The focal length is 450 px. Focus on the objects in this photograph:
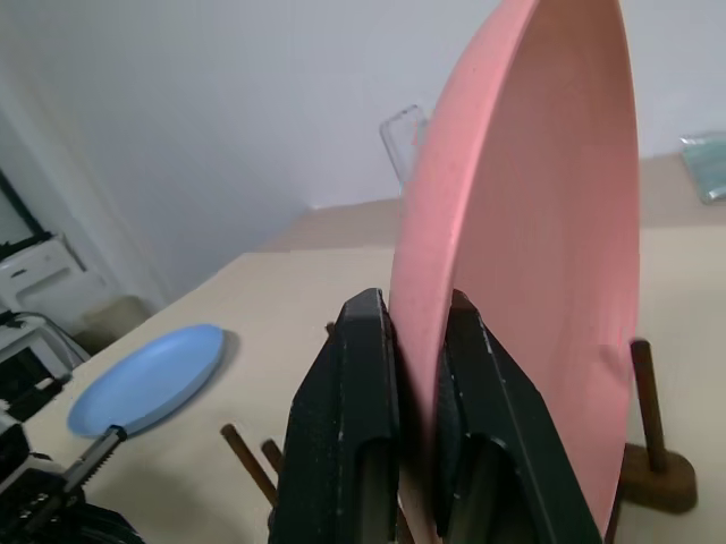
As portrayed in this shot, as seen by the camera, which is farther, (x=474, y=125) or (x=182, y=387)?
(x=182, y=387)

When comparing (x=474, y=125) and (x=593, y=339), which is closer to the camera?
(x=474, y=125)

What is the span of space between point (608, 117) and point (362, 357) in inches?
6.38

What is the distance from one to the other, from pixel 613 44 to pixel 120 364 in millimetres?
639

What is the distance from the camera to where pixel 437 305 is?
0.066 metres

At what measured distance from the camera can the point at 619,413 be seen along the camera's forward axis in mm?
198

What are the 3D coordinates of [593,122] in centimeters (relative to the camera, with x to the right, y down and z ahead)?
(9.1, -5.8, 17.1)

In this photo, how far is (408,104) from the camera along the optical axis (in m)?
0.744

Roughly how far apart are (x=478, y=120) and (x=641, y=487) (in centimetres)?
23.3

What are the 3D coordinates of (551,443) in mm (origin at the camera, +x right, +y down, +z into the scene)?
(26, 23, 60)

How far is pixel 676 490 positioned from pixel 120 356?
0.700m

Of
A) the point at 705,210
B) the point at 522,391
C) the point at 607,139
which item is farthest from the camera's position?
the point at 705,210

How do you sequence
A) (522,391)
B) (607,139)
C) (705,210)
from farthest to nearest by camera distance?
(705,210) → (607,139) → (522,391)

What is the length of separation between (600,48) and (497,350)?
0.131m

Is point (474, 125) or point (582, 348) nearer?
point (474, 125)

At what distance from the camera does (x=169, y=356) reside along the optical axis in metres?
0.592

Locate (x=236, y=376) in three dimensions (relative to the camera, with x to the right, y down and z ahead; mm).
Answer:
(-132, 113, 489)

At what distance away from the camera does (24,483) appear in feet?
0.815

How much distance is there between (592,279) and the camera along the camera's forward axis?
0.202 meters

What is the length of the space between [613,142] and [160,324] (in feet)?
2.368

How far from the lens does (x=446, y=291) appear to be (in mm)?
66

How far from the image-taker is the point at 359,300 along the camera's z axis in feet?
0.262

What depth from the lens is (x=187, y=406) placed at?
472mm
